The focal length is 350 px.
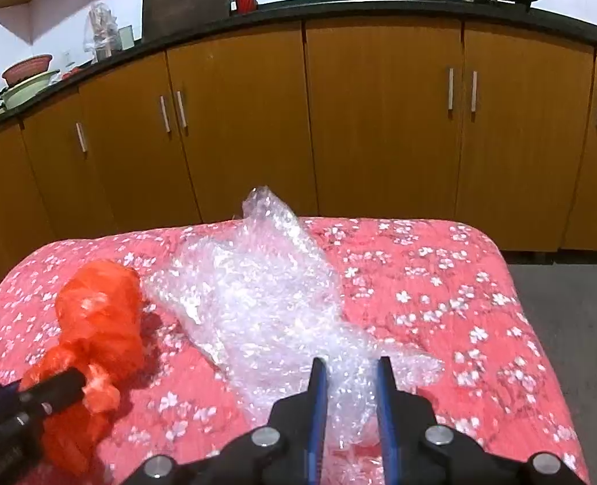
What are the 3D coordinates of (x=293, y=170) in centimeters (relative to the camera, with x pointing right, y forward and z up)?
(-1.8, 95.4, 19.6)

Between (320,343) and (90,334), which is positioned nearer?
(320,343)

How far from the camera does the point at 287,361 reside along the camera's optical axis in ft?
0.44

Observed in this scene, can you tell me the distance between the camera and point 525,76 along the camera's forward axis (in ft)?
2.21

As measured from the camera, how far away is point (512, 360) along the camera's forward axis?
161 mm

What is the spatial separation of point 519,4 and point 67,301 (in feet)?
4.11

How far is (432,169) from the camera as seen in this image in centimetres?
87.1

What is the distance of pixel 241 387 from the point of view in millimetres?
137

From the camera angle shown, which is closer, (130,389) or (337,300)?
(337,300)

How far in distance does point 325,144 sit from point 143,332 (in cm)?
76.3

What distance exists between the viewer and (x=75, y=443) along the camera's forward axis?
139mm

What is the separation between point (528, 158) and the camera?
2.568ft

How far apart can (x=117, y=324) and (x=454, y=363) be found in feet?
0.62

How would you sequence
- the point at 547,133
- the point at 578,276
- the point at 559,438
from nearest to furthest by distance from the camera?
the point at 559,438
the point at 547,133
the point at 578,276

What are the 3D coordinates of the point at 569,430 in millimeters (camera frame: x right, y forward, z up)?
(132, 118, -91)

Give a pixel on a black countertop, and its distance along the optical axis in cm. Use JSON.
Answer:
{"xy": [411, 3], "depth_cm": 65.5}

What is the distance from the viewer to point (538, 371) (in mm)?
151

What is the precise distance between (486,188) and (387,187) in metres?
0.28
